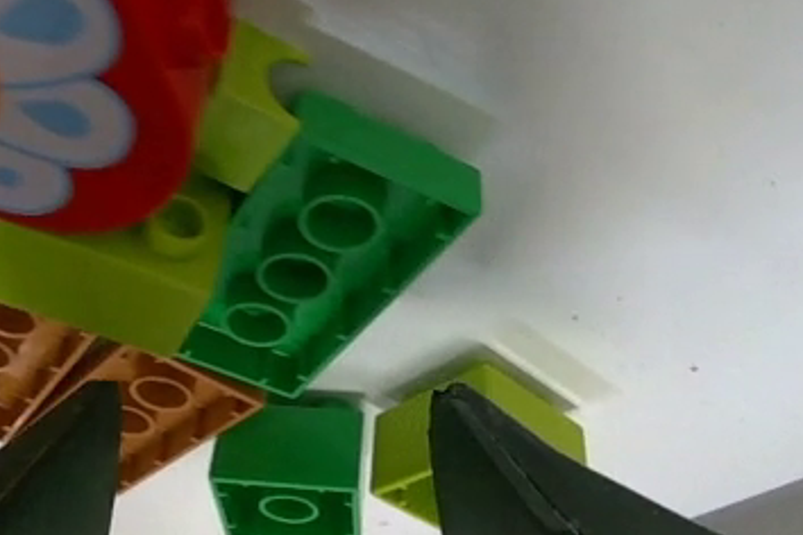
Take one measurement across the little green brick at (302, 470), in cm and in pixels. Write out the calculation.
Actual size ≈ 3.1 cm
Edges: (212, 466), (361, 473)
Size in the image = sqrt((361 - 212)^2 + (473 - 466)^2) = 149 px
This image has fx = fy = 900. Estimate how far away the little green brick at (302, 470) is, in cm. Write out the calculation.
Distance = focal length * actual size / size in the image = 900 * 3.1 / 149 = 18.7 cm
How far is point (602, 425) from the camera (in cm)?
19.4
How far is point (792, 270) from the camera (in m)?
0.15
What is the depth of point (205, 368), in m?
0.17
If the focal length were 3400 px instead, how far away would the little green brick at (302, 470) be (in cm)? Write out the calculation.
Distance = focal length * actual size / size in the image = 3400 * 3.1 / 149 = 70.7 cm
